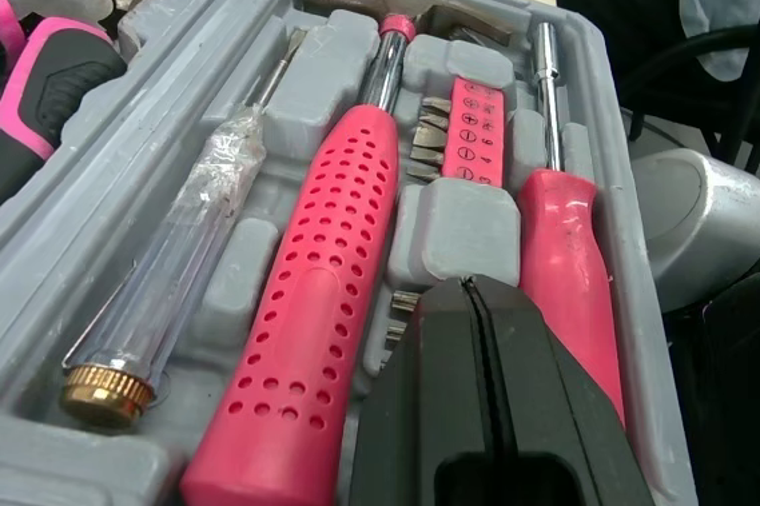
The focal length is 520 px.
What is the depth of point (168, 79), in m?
0.12
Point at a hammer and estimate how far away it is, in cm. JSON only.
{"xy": [322, 291], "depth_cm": 9.3}
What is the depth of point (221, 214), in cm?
10.5
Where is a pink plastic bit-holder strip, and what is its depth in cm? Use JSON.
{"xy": [470, 130], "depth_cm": 13.8}
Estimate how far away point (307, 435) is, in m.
0.08
